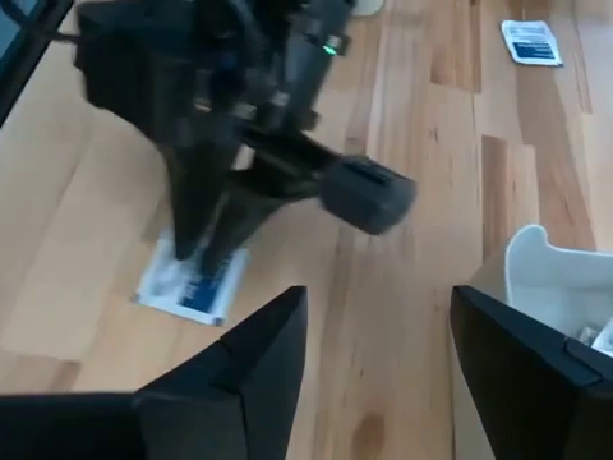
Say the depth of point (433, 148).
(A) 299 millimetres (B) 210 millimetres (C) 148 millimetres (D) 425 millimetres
A
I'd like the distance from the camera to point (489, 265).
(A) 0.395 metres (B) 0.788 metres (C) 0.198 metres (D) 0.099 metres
C
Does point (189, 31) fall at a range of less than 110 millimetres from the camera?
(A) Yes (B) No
B
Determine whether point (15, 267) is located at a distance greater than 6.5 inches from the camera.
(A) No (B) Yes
B
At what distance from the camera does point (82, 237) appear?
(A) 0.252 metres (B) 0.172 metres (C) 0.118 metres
A
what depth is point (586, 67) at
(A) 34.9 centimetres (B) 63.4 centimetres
A
